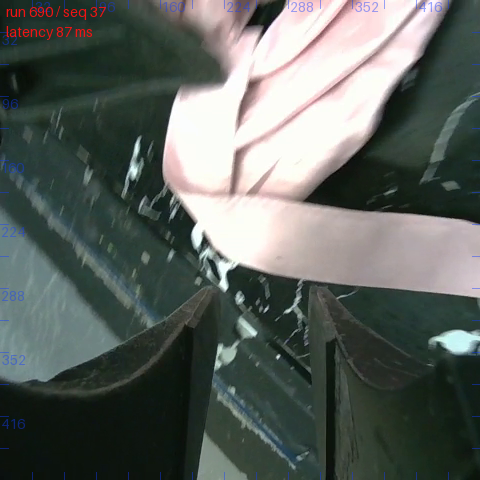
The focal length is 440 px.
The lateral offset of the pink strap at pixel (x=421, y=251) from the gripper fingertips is 6.0cm to the right.
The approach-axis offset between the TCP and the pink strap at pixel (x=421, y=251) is 2.0cm.
